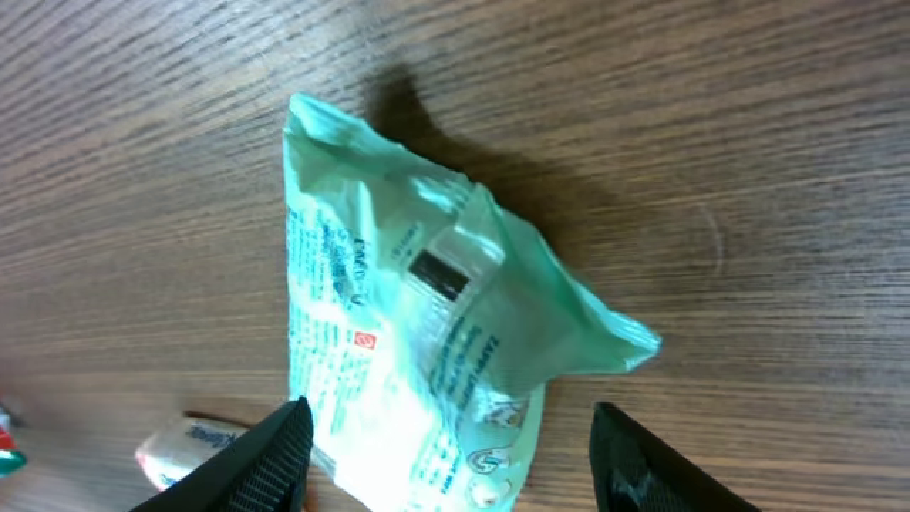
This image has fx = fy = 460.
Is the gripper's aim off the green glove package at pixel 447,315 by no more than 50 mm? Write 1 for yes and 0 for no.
1
